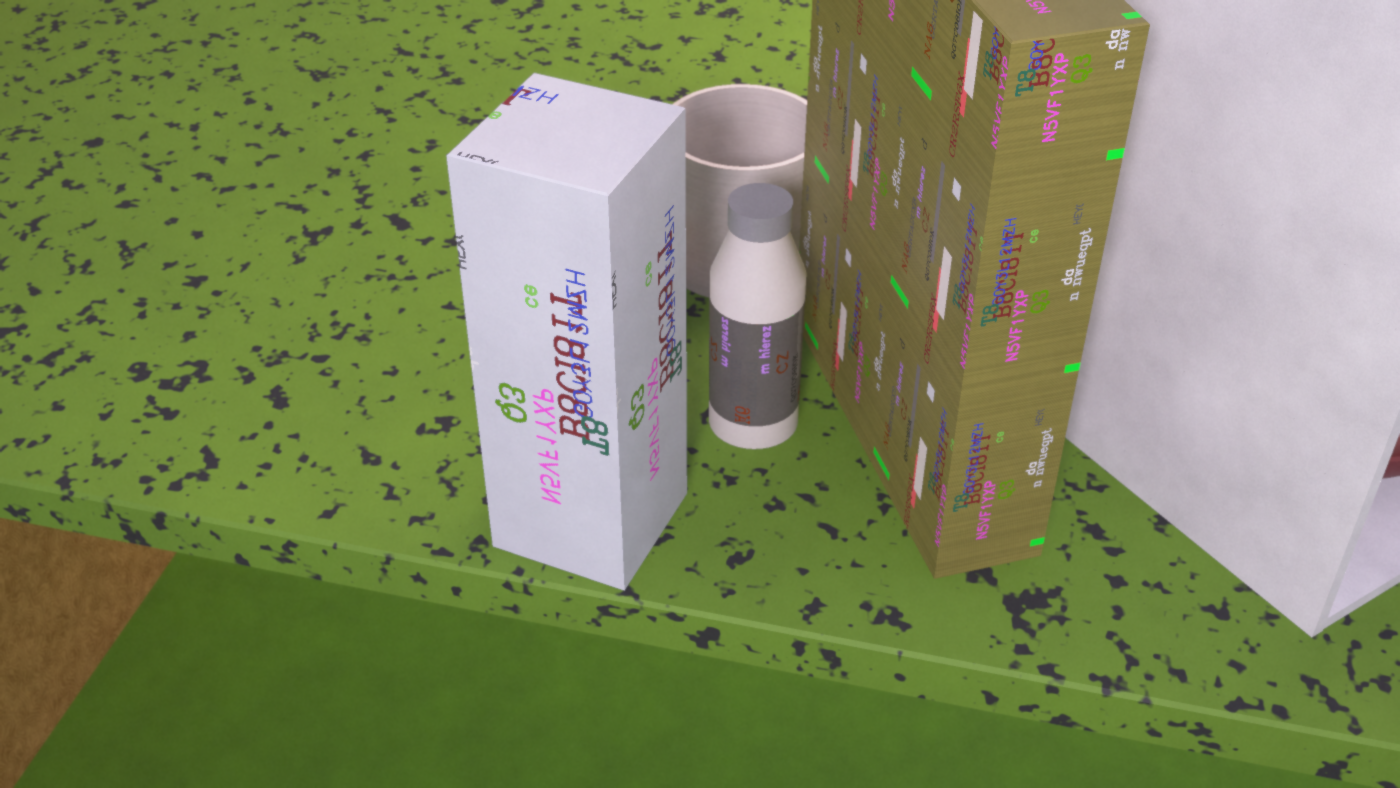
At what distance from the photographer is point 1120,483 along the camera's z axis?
77.5 centimetres

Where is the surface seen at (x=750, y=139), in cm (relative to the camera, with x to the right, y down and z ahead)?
(2.9, -14.8, 91.8)

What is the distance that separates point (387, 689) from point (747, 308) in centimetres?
101.0

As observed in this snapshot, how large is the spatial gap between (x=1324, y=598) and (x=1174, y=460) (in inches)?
3.61

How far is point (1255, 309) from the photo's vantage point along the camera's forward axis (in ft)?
2.16

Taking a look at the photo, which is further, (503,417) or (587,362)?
(503,417)

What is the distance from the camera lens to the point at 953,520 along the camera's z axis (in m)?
0.70

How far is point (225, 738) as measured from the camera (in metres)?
1.57

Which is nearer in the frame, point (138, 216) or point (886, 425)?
point (886, 425)

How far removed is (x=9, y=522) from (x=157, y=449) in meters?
0.76

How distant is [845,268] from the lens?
0.77m

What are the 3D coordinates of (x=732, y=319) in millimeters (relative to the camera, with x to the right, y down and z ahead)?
(15, -35, 745)

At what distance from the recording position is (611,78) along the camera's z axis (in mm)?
1078

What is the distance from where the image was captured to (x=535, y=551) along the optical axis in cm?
72.9

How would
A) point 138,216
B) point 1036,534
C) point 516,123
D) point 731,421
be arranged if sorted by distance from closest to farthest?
point 516,123
point 1036,534
point 731,421
point 138,216

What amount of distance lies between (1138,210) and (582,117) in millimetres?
253

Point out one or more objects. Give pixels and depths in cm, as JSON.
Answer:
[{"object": "box", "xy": [577, 320], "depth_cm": 62.6}]

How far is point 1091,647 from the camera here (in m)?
0.69
